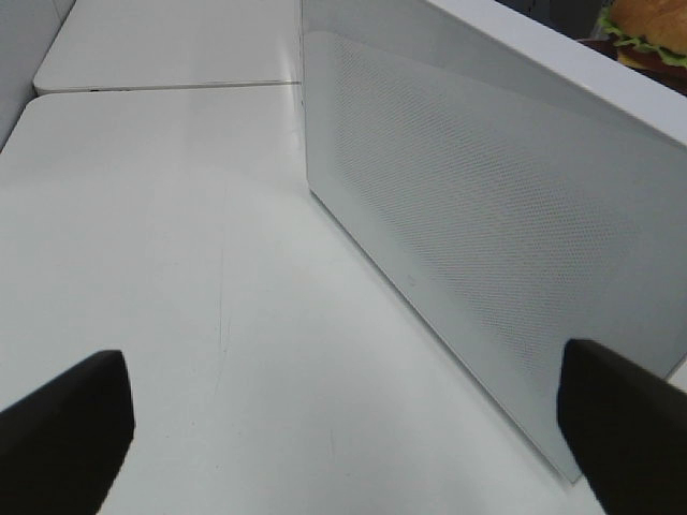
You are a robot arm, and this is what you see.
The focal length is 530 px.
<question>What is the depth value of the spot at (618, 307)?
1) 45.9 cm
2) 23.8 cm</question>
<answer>2</answer>
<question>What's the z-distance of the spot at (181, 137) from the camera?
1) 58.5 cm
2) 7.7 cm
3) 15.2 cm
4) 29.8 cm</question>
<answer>1</answer>
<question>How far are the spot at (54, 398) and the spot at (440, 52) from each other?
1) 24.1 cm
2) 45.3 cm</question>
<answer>1</answer>
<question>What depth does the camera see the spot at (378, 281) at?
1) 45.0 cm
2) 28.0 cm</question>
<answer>1</answer>
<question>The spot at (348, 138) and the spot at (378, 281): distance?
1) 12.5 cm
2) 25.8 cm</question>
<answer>1</answer>
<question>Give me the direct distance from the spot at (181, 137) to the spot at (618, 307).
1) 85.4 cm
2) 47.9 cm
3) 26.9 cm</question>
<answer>2</answer>
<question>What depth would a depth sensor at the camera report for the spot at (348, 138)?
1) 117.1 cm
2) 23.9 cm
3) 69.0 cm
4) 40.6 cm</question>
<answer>4</answer>
